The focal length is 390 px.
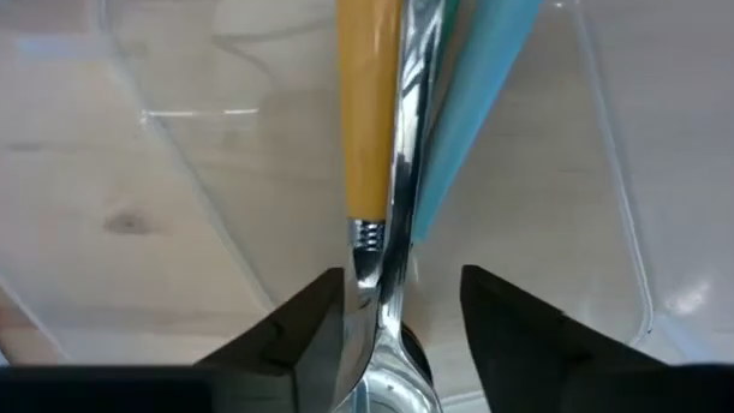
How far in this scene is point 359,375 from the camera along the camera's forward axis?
10.9 centimetres

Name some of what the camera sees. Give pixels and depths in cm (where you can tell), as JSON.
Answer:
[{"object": "pale blue flat handle", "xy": [472, 102], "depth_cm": 8.7}, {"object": "clear plastic tray", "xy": [606, 174]}, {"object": "orange handle", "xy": [369, 114], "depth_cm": 8.6}]

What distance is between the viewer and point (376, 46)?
0.081 metres

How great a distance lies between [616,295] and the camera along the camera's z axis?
123 mm

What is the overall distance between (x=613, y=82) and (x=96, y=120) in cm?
15.0

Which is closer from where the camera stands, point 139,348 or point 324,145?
point 324,145

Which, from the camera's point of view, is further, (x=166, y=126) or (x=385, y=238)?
(x=166, y=126)

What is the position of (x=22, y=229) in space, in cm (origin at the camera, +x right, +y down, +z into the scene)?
(-12.7, 0.9, 14.2)

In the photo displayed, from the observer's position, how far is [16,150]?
0.130m

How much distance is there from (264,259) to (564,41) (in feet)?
0.361

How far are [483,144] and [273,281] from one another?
8.4cm

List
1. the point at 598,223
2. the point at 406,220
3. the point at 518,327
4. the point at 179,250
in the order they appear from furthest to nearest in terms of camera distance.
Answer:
the point at 179,250, the point at 598,223, the point at 406,220, the point at 518,327

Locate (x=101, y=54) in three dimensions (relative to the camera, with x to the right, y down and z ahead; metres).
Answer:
(-0.078, -0.045, 0.114)

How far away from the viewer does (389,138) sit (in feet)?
0.286

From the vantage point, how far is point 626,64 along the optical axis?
9.8 cm

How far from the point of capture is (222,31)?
10.7 cm

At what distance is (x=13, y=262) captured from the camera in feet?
0.487

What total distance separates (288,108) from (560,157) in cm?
7.8
